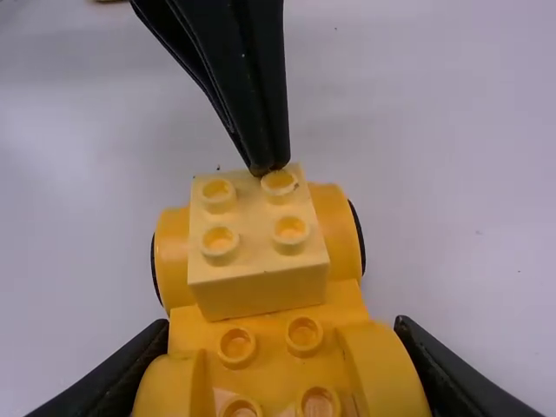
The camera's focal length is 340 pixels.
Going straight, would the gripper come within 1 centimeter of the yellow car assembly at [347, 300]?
No

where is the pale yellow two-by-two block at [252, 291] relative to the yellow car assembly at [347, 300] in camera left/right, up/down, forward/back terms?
2.4 centimeters left, then 0.5 centimeters up, then 1.0 centimeters back

